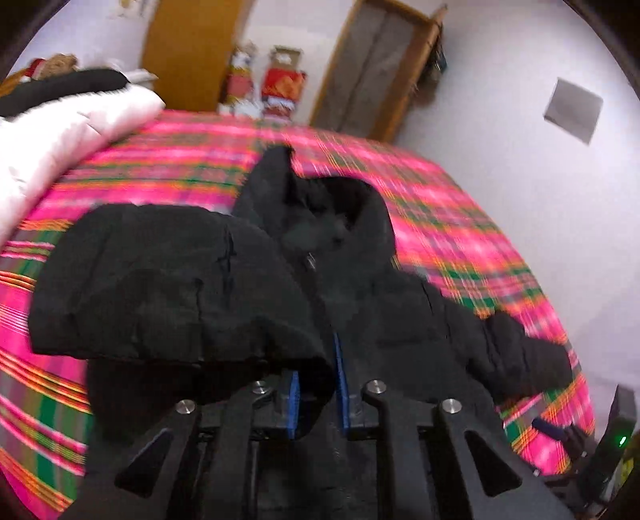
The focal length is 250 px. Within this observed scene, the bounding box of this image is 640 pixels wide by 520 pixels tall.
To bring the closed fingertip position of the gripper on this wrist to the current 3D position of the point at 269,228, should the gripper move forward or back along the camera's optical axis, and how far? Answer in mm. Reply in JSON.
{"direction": "forward", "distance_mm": 178}

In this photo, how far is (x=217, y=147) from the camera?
1.963 ft

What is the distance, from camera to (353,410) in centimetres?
6.6

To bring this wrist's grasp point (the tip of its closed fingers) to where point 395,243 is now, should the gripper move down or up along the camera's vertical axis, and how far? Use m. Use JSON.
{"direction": "up", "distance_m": 0.082}

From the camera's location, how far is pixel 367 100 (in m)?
2.396

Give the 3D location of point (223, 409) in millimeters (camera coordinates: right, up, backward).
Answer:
(-28, -41, -63)

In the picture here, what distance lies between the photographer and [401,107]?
166.7 centimetres

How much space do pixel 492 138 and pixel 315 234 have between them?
5.540 feet

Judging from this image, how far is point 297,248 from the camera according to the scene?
323 millimetres

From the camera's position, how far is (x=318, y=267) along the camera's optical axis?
1.002 ft

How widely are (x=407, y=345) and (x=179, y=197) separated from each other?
0.449 metres

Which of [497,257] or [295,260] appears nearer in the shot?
[295,260]

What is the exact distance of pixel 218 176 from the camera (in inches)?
18.93

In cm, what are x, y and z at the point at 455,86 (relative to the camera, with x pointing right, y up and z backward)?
(123.4, 167.5, -143.1)

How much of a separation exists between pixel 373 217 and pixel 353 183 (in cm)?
8.3

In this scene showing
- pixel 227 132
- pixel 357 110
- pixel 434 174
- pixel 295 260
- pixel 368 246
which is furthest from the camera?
pixel 357 110

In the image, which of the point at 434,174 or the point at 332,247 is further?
the point at 434,174

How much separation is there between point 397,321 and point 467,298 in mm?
257

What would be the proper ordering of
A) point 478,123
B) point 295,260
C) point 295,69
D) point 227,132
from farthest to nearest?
point 295,69 → point 478,123 → point 227,132 → point 295,260

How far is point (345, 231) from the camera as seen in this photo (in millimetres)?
369

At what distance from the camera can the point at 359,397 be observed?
72 millimetres

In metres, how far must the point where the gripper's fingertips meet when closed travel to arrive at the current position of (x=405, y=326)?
0.202

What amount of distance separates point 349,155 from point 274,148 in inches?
22.27

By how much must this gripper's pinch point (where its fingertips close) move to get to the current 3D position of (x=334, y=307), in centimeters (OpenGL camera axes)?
(2.2, -0.4, -15.4)

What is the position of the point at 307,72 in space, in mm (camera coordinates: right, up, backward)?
(-85, 2049, -1869)

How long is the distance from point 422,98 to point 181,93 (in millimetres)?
2337
